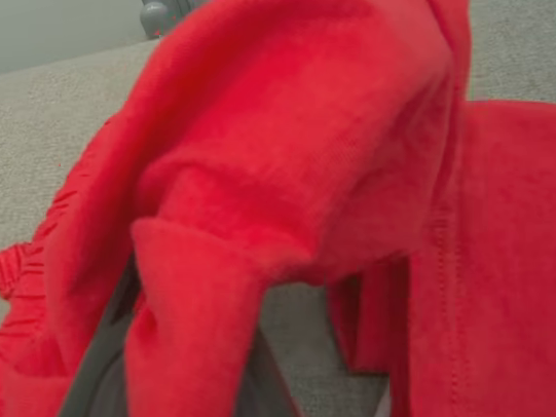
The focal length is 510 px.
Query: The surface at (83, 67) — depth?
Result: About 331 mm
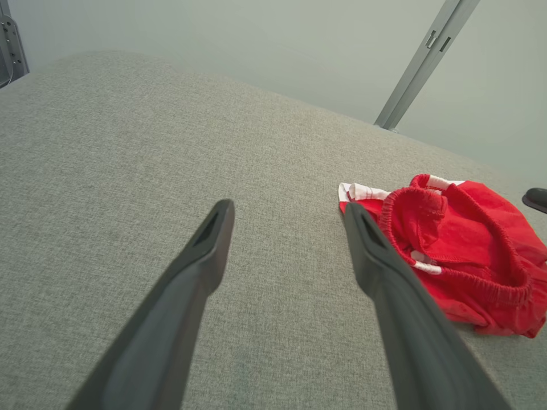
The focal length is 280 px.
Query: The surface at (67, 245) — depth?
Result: About 174 mm
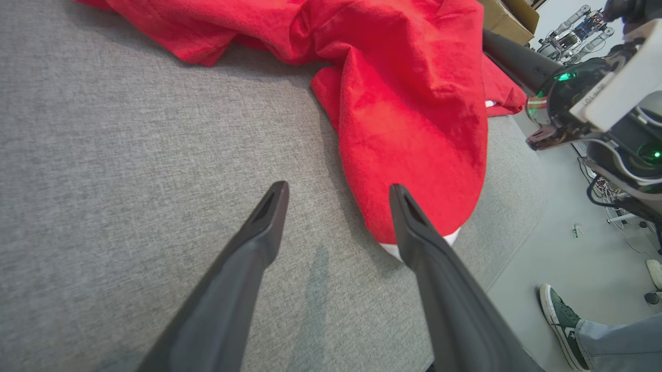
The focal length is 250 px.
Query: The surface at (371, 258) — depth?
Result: About 154 mm
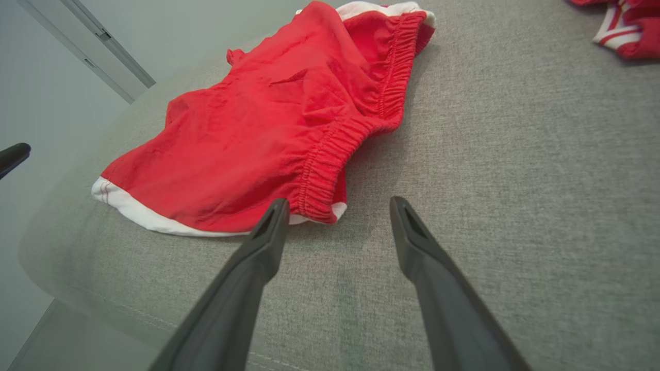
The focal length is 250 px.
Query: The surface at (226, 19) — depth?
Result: About 692 mm
